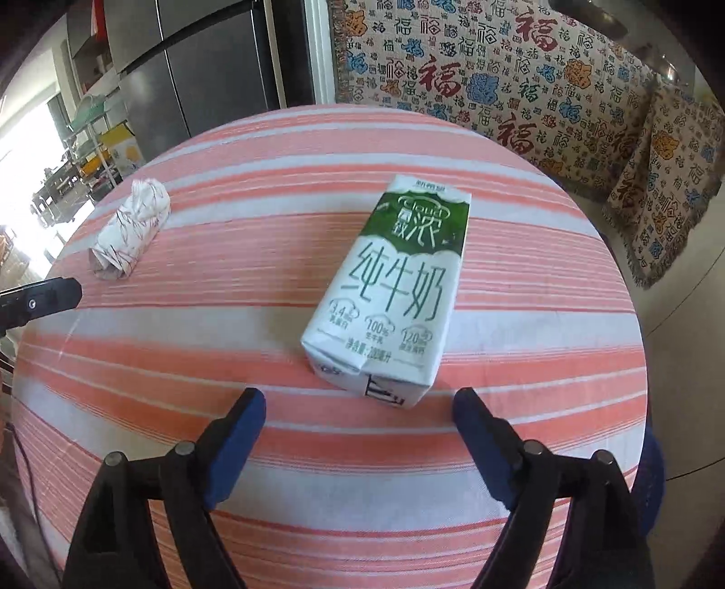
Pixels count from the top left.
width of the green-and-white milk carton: 5.2 cm
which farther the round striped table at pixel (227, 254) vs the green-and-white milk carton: The round striped table
